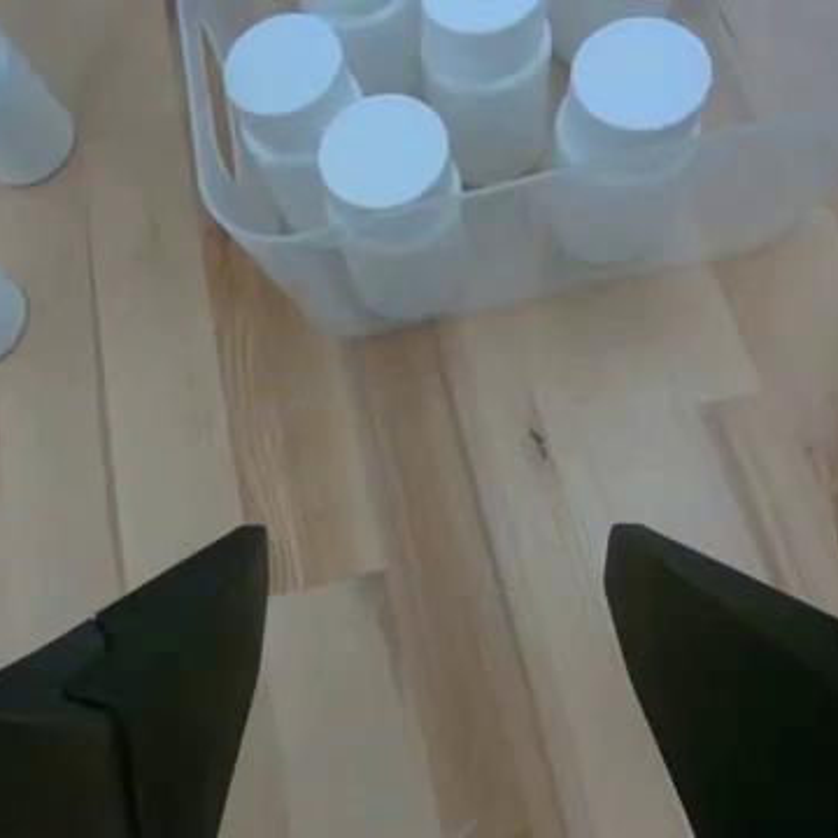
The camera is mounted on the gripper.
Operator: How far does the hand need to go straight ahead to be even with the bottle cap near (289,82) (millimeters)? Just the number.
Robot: 139
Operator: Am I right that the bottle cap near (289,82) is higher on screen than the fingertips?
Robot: yes
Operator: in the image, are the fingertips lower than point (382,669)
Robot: no
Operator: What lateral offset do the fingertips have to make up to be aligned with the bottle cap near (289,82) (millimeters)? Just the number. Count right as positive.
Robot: -33
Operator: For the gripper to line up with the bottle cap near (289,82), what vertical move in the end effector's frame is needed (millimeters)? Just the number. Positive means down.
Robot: -71
